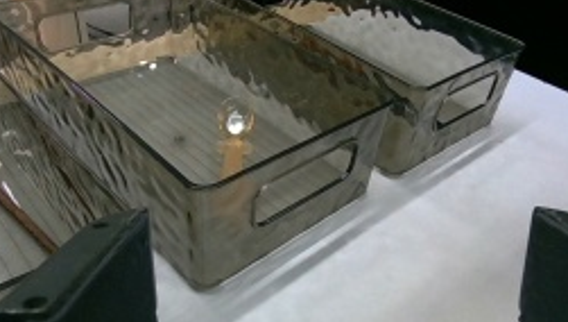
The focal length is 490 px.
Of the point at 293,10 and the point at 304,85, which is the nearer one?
the point at 304,85

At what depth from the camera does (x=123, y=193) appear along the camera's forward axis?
0.961ft

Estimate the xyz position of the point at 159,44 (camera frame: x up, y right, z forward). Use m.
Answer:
(0.108, -0.116, 0.474)

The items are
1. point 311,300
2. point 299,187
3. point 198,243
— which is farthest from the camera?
point 299,187

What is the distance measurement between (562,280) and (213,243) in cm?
18.7

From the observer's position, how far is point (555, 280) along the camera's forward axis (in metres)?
0.086

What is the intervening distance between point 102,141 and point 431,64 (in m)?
0.326

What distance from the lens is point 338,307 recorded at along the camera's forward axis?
26.8 centimetres

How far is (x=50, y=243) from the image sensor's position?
0.910ft

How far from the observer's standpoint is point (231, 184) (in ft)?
0.766

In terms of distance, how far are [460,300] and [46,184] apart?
0.255 m

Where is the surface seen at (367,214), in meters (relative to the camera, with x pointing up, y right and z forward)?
(-0.037, 0.058, 0.334)

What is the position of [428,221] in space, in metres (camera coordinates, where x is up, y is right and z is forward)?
(-0.042, 0.100, 0.334)

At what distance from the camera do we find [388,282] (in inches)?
11.28

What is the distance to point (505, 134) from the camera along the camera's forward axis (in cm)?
43.7

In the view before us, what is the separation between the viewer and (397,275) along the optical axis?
292 millimetres

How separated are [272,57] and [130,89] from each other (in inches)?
5.32

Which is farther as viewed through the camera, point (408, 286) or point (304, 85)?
point (304, 85)

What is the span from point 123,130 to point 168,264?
8.1 cm

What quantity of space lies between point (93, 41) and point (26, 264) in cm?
22.9

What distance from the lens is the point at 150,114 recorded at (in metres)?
0.405

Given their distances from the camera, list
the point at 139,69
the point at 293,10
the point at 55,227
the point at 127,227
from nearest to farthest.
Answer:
the point at 127,227 < the point at 55,227 < the point at 139,69 < the point at 293,10

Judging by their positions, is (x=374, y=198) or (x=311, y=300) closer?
(x=311, y=300)
